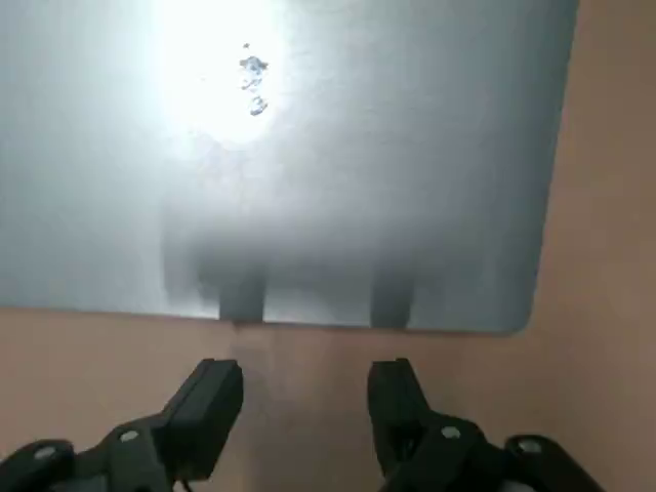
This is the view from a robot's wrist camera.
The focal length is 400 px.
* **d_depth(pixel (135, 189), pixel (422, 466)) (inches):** 3.7
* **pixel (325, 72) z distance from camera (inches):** 6.9
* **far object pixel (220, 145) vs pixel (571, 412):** pixel (571, 412)
